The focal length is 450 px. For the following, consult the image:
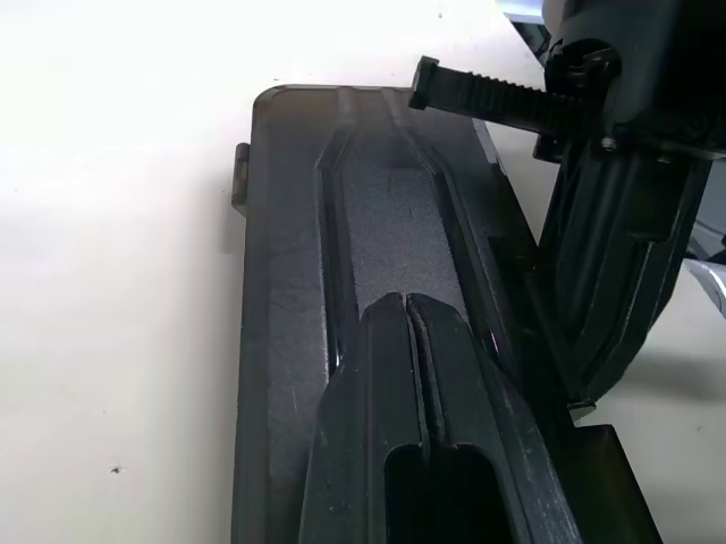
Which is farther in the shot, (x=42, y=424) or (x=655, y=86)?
(x=42, y=424)

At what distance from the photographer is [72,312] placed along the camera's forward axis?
4.53 inches

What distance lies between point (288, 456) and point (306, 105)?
108 mm

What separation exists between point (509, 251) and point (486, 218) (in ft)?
0.039

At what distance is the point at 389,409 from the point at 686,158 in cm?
7.7

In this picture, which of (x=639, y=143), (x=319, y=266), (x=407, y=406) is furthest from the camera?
(x=319, y=266)

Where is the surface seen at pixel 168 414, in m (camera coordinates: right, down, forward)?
(-0.046, 0.033, 0.104)

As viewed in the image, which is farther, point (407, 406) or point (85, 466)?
point (85, 466)

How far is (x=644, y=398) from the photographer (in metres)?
0.123

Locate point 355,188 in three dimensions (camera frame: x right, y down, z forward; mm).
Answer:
(-2, -24, 124)

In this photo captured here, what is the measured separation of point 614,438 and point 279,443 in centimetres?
6.6

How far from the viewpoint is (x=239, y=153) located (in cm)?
13.6

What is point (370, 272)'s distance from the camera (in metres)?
0.108

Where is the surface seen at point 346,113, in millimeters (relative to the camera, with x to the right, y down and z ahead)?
(-5, -52, 144)

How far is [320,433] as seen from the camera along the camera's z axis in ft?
0.208

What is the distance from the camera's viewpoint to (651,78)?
7.7 centimetres

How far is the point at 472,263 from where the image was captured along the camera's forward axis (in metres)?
0.112

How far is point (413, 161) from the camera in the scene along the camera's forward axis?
5.21 inches

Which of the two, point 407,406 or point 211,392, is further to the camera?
point 211,392

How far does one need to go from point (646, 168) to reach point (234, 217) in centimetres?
11.2

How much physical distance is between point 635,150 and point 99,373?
0.129 m

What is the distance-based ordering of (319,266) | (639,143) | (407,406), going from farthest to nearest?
(319,266), (639,143), (407,406)

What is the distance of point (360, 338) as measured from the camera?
3.25 inches
